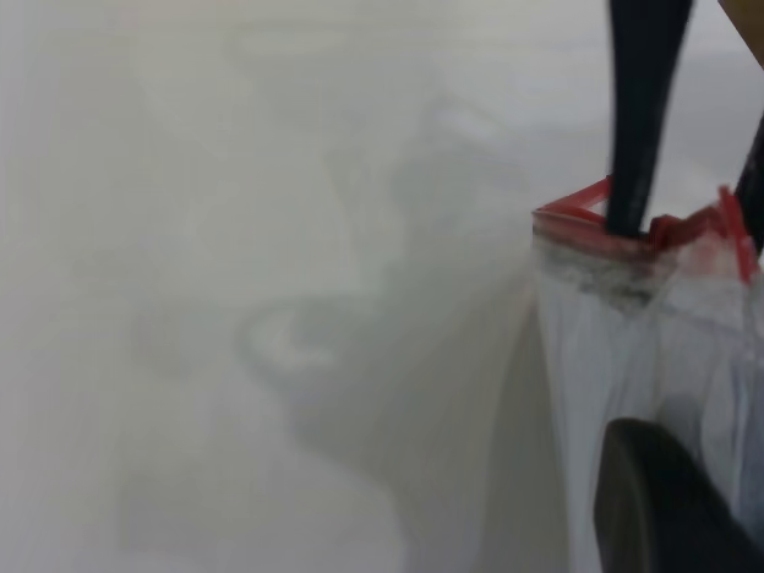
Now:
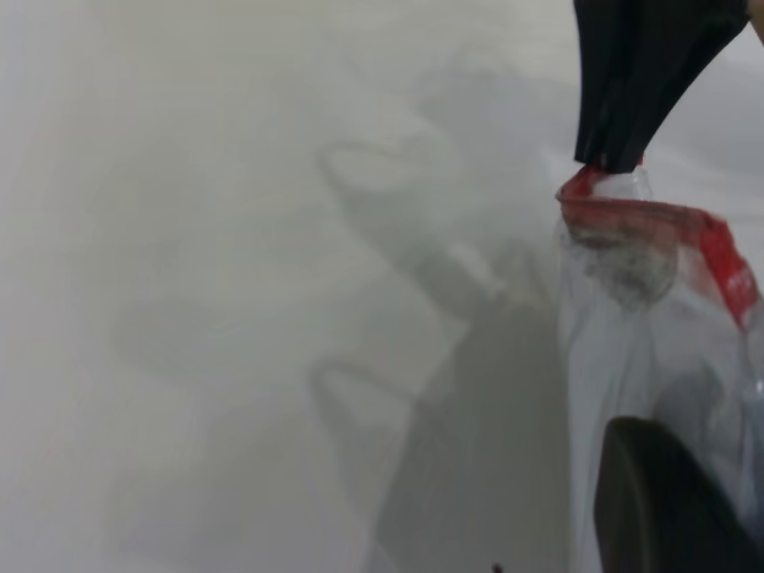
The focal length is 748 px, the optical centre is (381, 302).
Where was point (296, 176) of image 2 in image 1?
[229, 223]
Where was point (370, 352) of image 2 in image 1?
[324, 410]
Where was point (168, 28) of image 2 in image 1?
[78, 77]
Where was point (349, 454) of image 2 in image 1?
[311, 533]
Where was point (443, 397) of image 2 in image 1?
[408, 450]
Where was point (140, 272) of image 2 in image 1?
[66, 358]
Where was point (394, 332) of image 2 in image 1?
[349, 384]
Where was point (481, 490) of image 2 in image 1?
[457, 551]
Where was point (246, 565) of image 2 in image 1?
out of view
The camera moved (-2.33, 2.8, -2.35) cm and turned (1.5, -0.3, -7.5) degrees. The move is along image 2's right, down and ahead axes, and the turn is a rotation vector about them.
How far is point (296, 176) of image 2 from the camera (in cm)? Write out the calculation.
Same point in image 1: (229, 223)
Lens distortion: small
Corrected for the turn = (229, 223) rotated by (-1.5, 0.3, 7.5) degrees = (244, 224)
Disparity in x = 244 - 296 = -52 px
Pixels from centre = 244 - 381 = -137 px
Depth = (focal length · move right - pixels from centre · move ahead) / disparity = (748 · (-2.33) - (-137) · (-2.35)) / (-52) = (-1742.84 - 321.95) / (-52) = -2064.79 / (-52) = 39.7 cm
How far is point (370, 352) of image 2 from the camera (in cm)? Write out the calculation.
Same point in image 1: (324, 410)
Lens distortion: small
Corrected for the turn = (324, 410) rotated by (-1.5, 0.3, 7.5) degrees = (313, 422)
Disparity in y = 422 - 352 = 70 px
Pixels from centre = 422 - 302 = 120 px
Depth = (focal length · move down - pixels from centre · move ahead) / disparity = (748 · 2.8 - 120 · (-2.35)) / 70 = (2094.4 - (-282)) / 70 = 2376.4 / 70 = 33.9 cm
